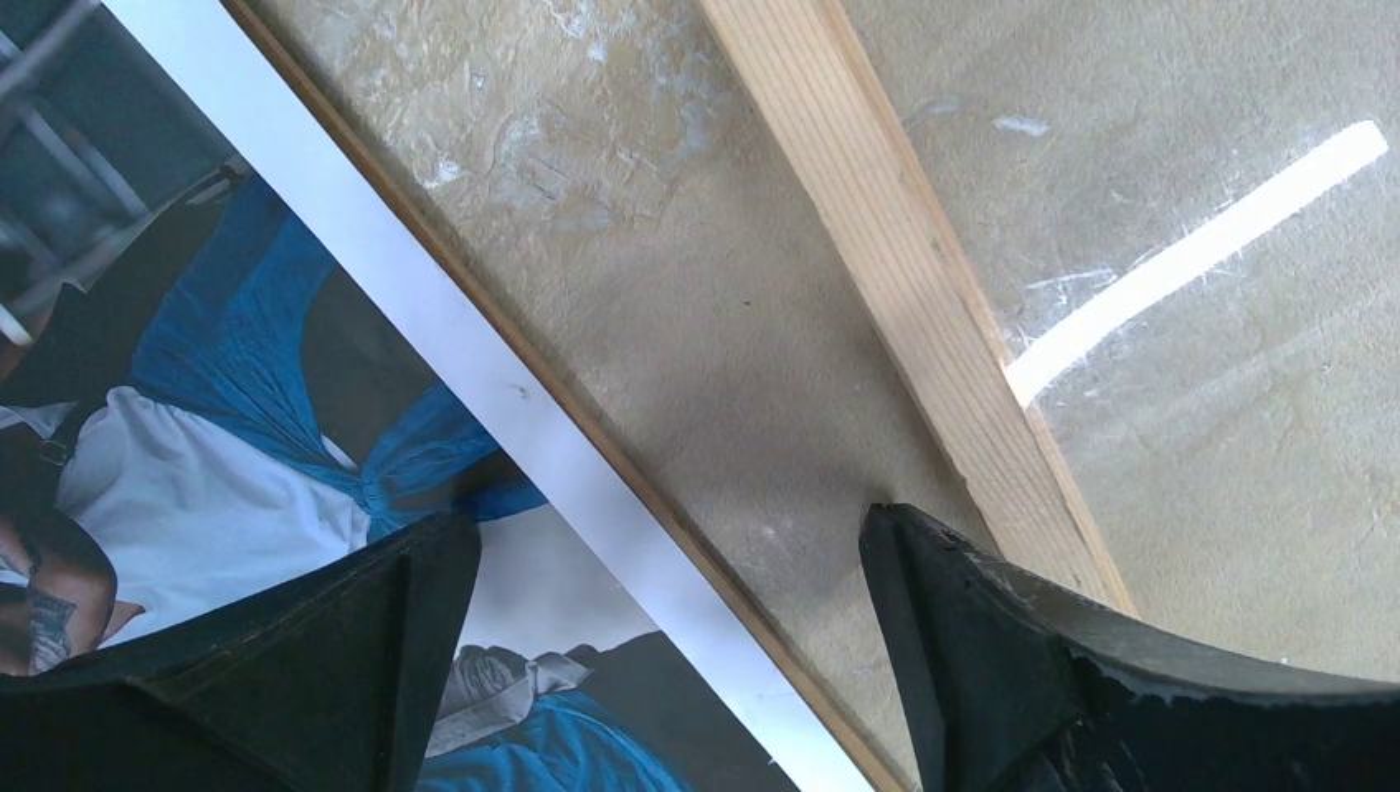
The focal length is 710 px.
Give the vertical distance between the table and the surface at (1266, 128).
It's 0 mm up.
